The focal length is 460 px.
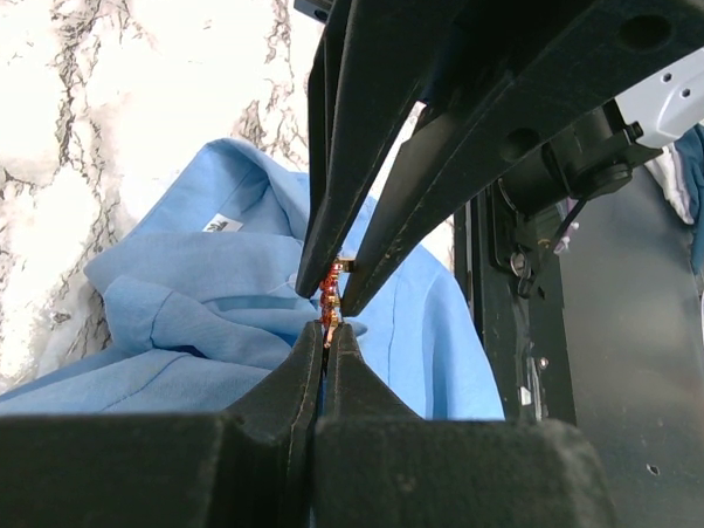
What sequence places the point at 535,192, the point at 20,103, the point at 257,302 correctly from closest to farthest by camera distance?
the point at 257,302, the point at 20,103, the point at 535,192

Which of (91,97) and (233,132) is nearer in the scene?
(91,97)

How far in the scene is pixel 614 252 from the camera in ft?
1.99

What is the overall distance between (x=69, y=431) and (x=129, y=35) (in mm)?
344

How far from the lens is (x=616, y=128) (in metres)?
0.38

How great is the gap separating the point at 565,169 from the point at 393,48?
1.255 feet

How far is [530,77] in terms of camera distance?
90mm

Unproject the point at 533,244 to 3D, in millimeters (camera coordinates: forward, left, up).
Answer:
(486, -193, 21)

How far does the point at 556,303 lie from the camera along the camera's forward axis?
48.3 centimetres

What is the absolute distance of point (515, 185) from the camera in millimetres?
471

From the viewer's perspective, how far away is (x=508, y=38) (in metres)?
0.10

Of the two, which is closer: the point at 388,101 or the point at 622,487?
the point at 388,101

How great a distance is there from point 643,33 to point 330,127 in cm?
8.4

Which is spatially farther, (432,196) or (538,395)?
(538,395)

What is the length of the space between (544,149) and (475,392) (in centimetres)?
25.4

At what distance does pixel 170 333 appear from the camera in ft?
0.54

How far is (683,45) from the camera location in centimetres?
7.7

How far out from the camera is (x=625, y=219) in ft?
2.17

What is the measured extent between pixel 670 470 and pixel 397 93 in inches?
23.42

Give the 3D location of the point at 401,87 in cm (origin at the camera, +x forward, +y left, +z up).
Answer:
(10.0, -1.1, 3.8)

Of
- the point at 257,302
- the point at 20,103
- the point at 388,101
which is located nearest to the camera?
the point at 388,101

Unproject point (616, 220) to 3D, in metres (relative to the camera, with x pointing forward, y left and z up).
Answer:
(0.646, -0.375, 0.061)
